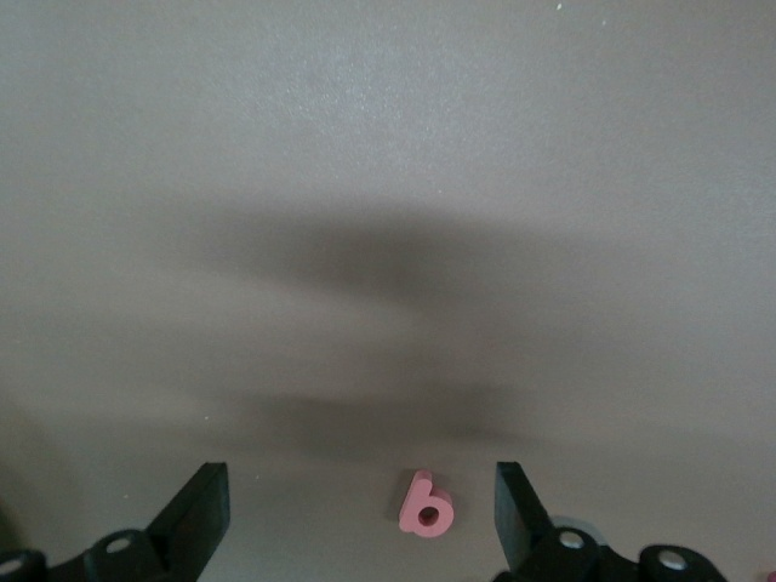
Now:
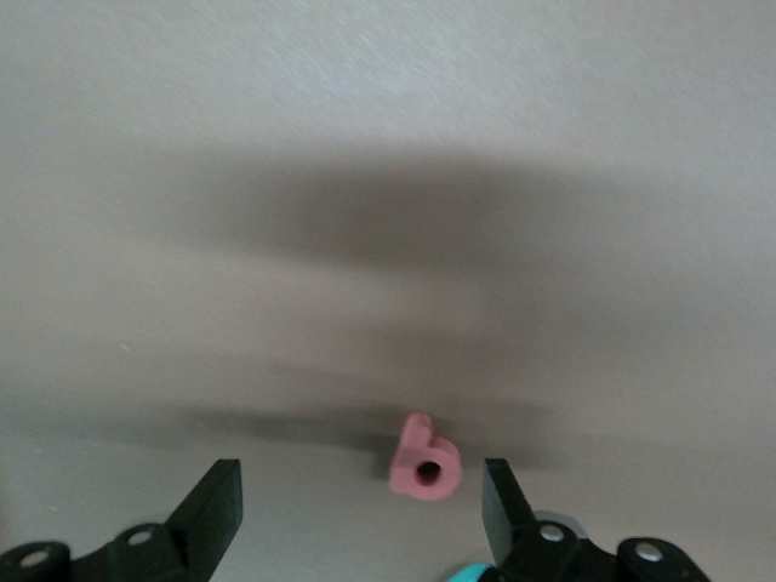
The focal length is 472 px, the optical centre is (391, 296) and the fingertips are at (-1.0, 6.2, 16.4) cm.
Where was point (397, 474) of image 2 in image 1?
[403, 517]
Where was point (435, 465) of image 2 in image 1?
[434, 509]
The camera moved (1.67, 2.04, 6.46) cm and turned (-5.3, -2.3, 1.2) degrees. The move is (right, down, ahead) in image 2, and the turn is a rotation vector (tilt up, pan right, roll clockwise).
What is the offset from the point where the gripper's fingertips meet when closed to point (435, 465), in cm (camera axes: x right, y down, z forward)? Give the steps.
Match in image 1: (434, 509)
Lens distortion: small
With the camera's turn undone = (434, 509) rotated by (5.3, 2.3, -1.2) degrees = (455, 458)
Parallax in x = 455 − 435 = 20 px
Pixels from centre = 455 − 391 = 64 px
Depth = (focal length × move right − pixels from centre × move ahead) ÷ parallax = (472 × 1.67 − 64 × 6.46) ÷ 20 = (788.24 − 413.44) ÷ 20 = 374.8 ÷ 20 = 18.7 cm
Right of the camera = (x − centre x) × depth ÷ focal length = (435 − 391) × 18.7 ÷ 472 = 1.7 cm
Down from the camera = (y − centre y) × depth ÷ focal length = (465 − 296) × 18.7 ÷ 472 = 6.7 cm
From the fingertips = (right, down, depth) − fingertips = (1.7, 6.7, 18.7) − (-1.0, 6.2, 16.4) = (2.7, 0.5, 2.3) cm
If I closed now, would that point be between the fingertips? no
